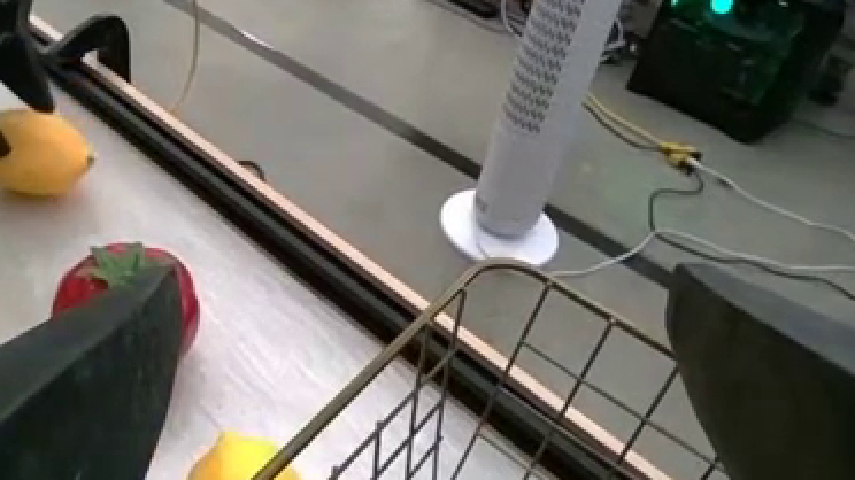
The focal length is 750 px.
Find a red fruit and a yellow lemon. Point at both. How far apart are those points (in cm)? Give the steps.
Red fruit: pixel (113, 262), depth: about 36.0 cm
Yellow lemon: pixel (49, 159), depth: about 45.7 cm
Gap across the image: about 8.8 cm
Depth gap = 45.7 - 36.0 = 9.7 cm
Straight-line distance = sqrt(gap across the image^2 + depth gap^2) = sqrt(8.8^2 + 9.7^2) = 13.1 cm
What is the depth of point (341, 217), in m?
1.842
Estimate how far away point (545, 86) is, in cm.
157.5
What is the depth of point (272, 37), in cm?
251.8
